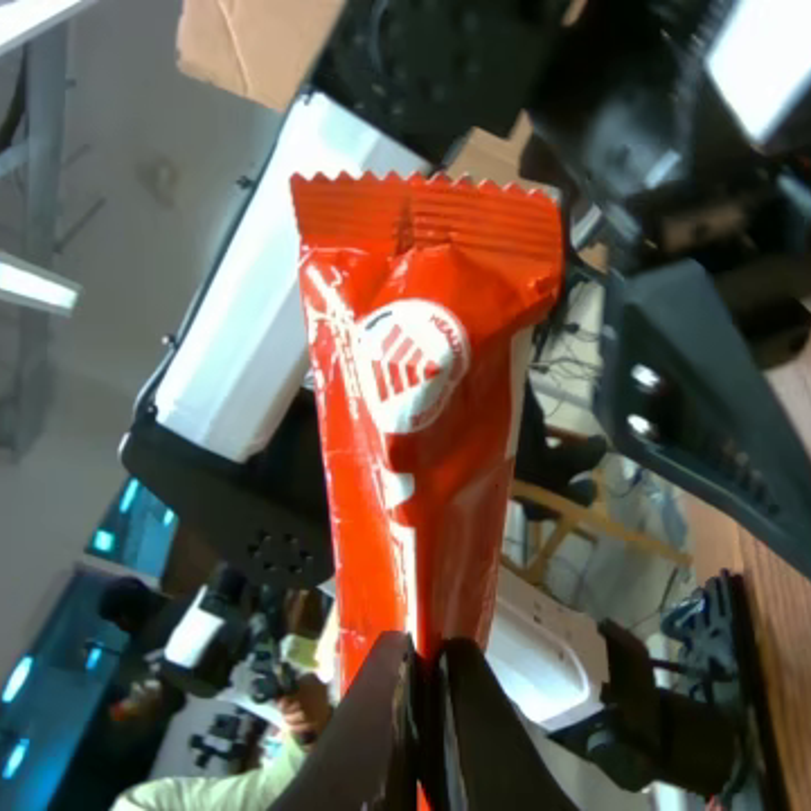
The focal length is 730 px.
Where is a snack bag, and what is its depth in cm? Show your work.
Position in the image: (431, 262)
Endpoints: (425, 178), (457, 635)
Size in pixels = √((457 - 425)² + (635 - 178)²) = 458 px
Real size ≈ 5.4 cm
Depth = focal length × real size / size in pixels = 730 × 5.4 / 458 = 8.6 cm
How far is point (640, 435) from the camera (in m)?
0.202
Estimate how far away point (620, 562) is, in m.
2.723
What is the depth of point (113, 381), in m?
4.959
